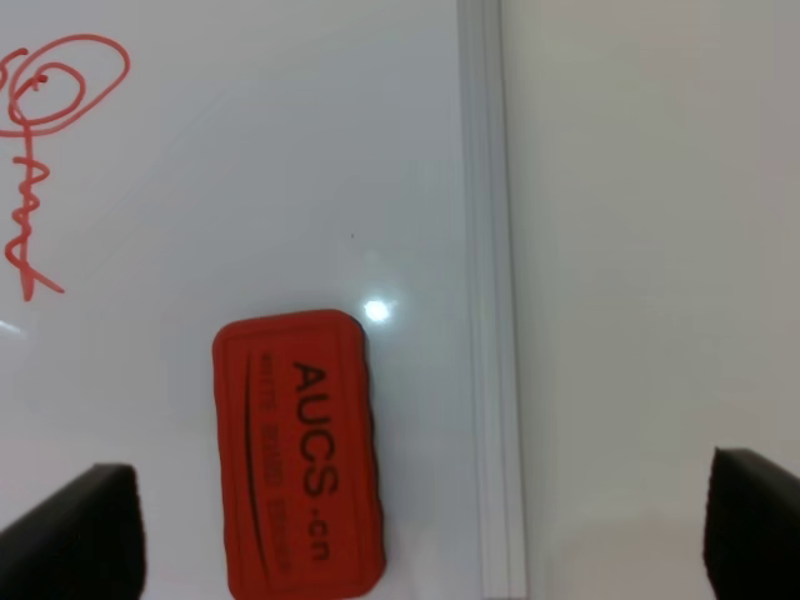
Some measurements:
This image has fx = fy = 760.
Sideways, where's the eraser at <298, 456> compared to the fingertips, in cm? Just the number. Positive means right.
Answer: -3.7
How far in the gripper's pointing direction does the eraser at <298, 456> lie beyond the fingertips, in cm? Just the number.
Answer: 13.8
